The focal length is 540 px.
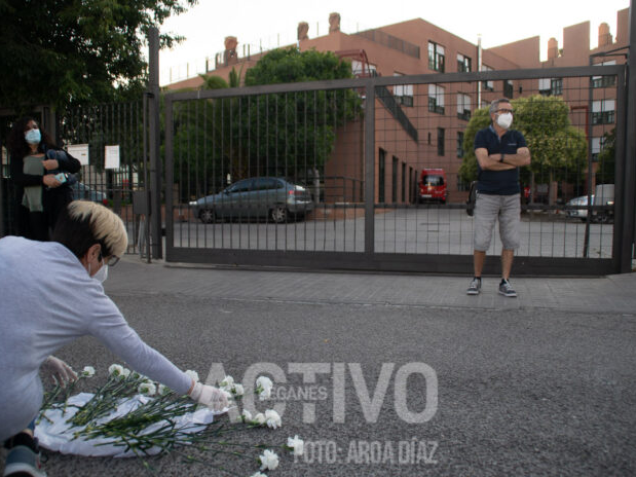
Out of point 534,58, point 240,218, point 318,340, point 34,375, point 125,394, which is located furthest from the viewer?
point 534,58

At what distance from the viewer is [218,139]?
803cm

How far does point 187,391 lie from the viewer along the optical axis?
207 cm

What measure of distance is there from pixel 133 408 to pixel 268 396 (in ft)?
2.14

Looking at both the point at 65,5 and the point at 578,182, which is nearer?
the point at 578,182

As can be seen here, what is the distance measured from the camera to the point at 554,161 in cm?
640

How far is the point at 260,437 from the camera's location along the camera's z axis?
2.39 meters

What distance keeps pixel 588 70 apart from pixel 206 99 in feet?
16.8

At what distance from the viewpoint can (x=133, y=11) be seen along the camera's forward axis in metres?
11.6

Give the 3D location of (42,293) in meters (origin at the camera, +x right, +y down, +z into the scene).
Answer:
(-0.92, 0.18, 1.80)

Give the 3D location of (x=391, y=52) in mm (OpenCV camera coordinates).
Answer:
(5566, -13965, 40632)

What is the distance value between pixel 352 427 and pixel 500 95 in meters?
5.37

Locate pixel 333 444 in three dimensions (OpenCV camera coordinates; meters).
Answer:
(0.07, 0.89, 2.34)

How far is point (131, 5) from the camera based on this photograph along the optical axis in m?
11.4

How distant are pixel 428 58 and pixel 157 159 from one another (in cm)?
4108

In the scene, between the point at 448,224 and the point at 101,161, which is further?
the point at 101,161

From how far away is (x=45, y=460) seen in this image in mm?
2182

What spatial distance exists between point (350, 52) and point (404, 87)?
31.0 m

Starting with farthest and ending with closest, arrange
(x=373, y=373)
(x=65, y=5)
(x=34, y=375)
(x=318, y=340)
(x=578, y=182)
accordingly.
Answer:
(x=65, y=5)
(x=578, y=182)
(x=318, y=340)
(x=373, y=373)
(x=34, y=375)

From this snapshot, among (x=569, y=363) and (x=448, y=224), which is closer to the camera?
(x=569, y=363)

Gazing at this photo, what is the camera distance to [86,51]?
37.0 feet

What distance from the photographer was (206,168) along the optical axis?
812 centimetres

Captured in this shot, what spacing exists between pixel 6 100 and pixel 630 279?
33.6 ft
